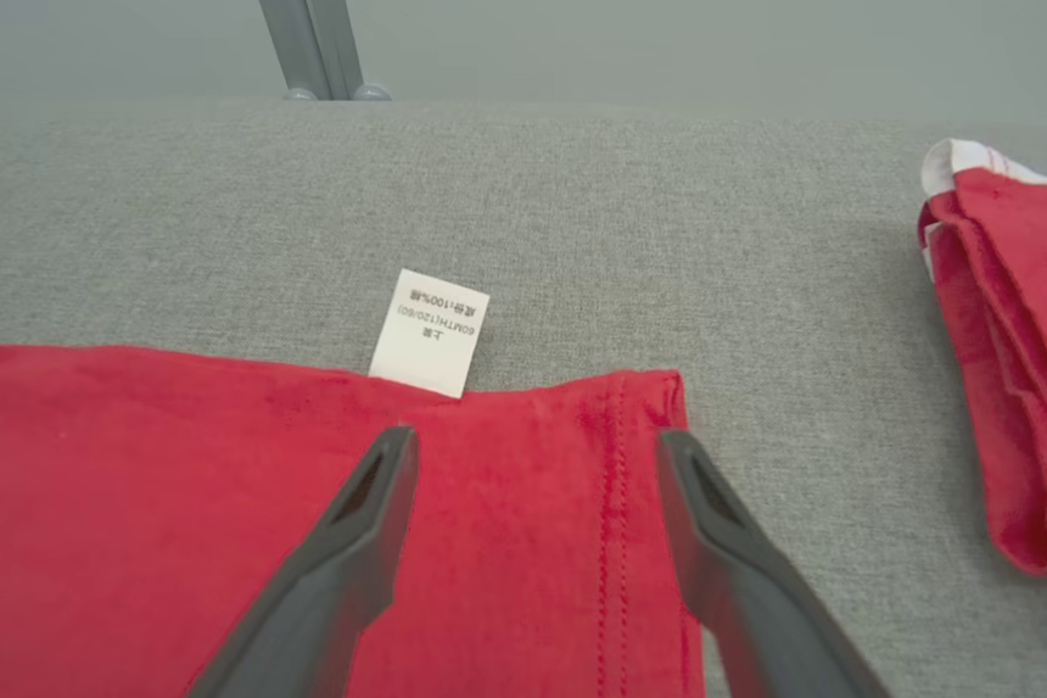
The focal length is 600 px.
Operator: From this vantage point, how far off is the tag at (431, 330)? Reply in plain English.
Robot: The depth is 17cm.
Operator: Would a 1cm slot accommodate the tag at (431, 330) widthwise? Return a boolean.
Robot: false
